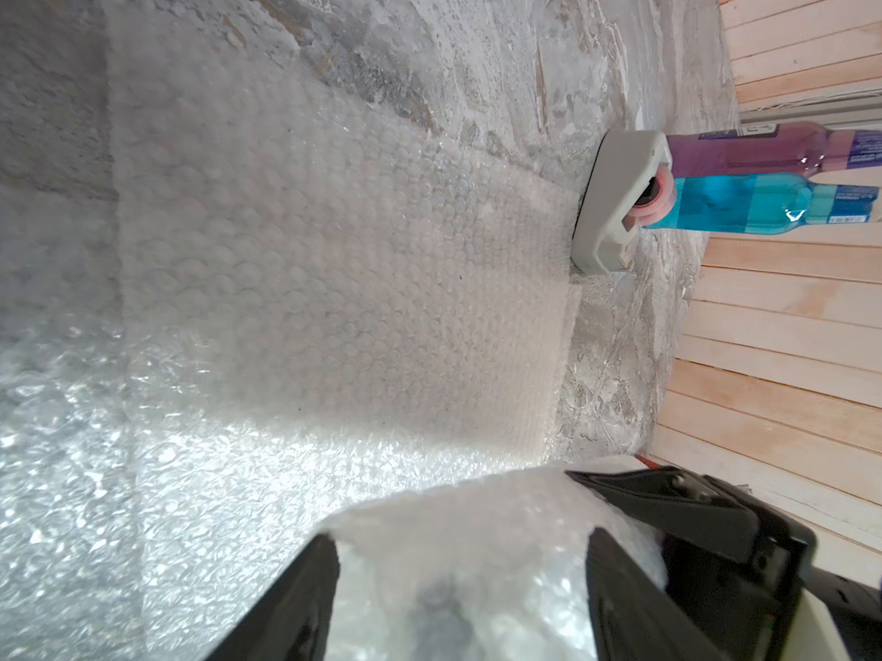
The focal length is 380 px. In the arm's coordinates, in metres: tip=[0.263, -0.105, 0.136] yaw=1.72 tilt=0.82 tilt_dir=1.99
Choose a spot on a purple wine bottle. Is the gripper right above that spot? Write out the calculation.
Purple wine bottle: pixel (802, 148)
Spot straight below the gripper: (274, 399)
Offset right in the image ~ 0.426 m
Offset up in the image ~ 0.135 m
Image right, in the arm's axes = (cos(yaw), sin(yaw)) = (cos(1.72), sin(1.72)) = (-0.149, 0.989)
Image up, in the arm's axes = (-sin(yaw), cos(yaw)) = (-0.989, -0.149)
Move = offset right * image right + offset up * image up = 0.426 * (-0.149, 0.989) + 0.135 * (-0.989, -0.149) = (-0.197, 0.401) m
New position = tip + move = (0.263, -0.105) + (-0.197, 0.401) = (0.066, 0.296) m
Length of the move = sqrt((-0.197)**2 + 0.401**2) = 0.447 m
Lined up (within 0.02 m)? 0.447 >= 0.02, so no
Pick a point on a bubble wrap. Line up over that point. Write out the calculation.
Bubble wrap: pixel (345, 257)
Spot straight below the gripper: (274, 399)
Offset right in the image ~ 0.040 m
Offset up in the image ~ 0.059 m
Image right, in the arm's axes = (cos(yaw), sin(yaw)) = (cos(1.72), sin(1.72)) = (-0.149, 0.989)
Image up, in the arm's axes = (-sin(yaw), cos(yaw)) = (-0.989, -0.149)
Move = offset right * image right + offset up * image up = 0.040 * (-0.149, 0.989) + 0.059 * (-0.989, -0.149) = (-0.064, 0.031) m
New position = tip + move = (0.263, -0.105) + (-0.064, 0.031) = (0.199, -0.074) m
Length of the move = sqrt((-0.064)**2 + 0.031**2) = 0.071 m
Lined up already (within 0.02 m)? 0.071 >= 0.02, so no
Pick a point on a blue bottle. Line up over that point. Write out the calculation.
Blue bottle: pixel (765, 204)
Spot straight below the gripper: (274, 399)
Offset right in the image ~ 0.403 m
Offset up in the image ~ 0.089 m
Image right, in the arm's axes = (cos(yaw), sin(yaw)) = (cos(1.72), sin(1.72)) = (-0.149, 0.989)
Image up, in the arm's axes = (-sin(yaw), cos(yaw)) = (-0.989, -0.149)
Move = offset right * image right + offset up * image up = 0.403 * (-0.149, 0.989) + 0.089 * (-0.989, -0.149) = (-0.148, 0.385) m
New position = tip + move = (0.263, -0.105) + (-0.148, 0.385) = (0.115, 0.280) m
Length of the move = sqrt((-0.148)**2 + 0.385**2) = 0.412 m
Lined up already (within 0.02 m)? 0.412 >= 0.02, so no
